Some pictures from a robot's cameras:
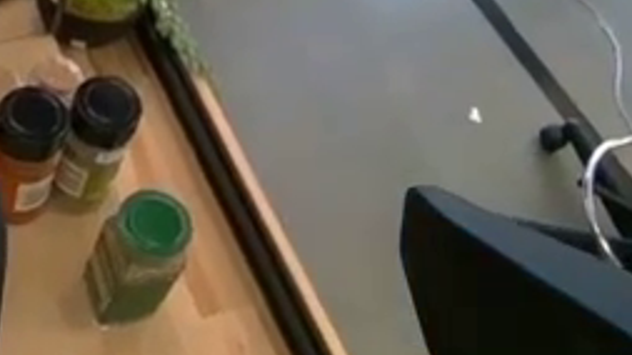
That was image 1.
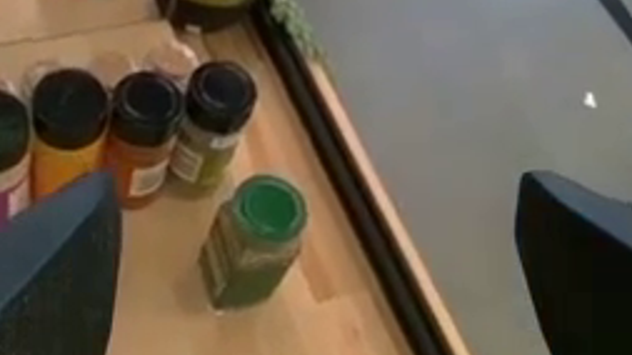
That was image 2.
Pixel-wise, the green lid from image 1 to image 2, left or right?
right
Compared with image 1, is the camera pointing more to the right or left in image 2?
left
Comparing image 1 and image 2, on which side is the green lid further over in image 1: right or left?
left
